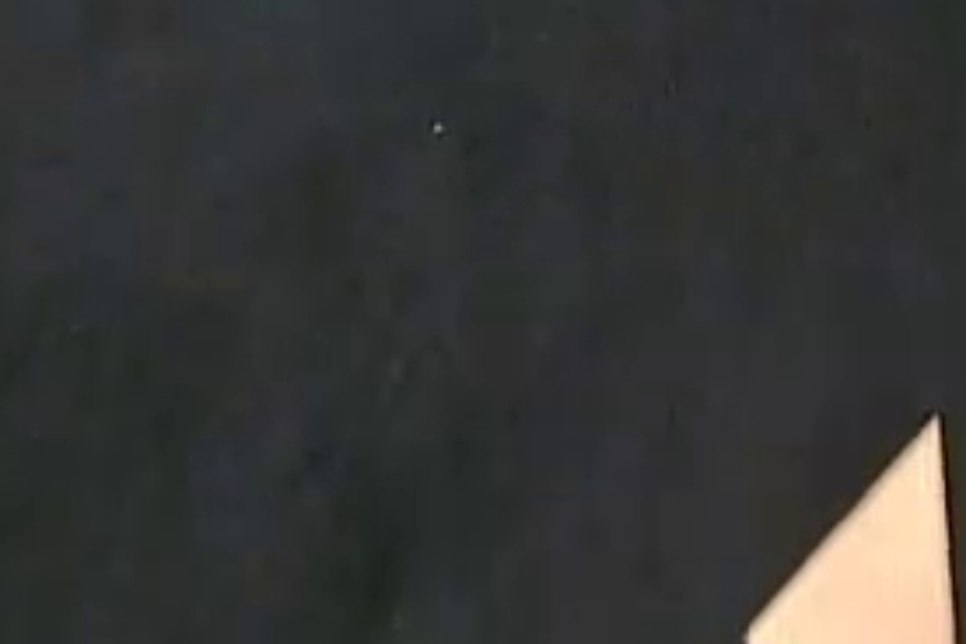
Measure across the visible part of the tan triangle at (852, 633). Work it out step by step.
True size ≈ 2.4 cm
Edges: (746, 639), (952, 629)
Size in pixels = sqrt((952 - 746)^2 + (639 - 629)^2) = 206 px
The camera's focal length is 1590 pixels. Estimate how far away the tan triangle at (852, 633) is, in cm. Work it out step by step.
Distance from the camera = focal length * true size / size in pixels = 1590 * 2.4 / 206 = 18.5 cm
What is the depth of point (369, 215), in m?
0.187
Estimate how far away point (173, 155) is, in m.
0.186
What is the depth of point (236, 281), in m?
0.186
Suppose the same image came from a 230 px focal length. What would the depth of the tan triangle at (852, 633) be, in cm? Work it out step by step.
Distance from the camera = focal length * true size / size in pixels = 230 * 2.4 / 206 = 2.7 cm
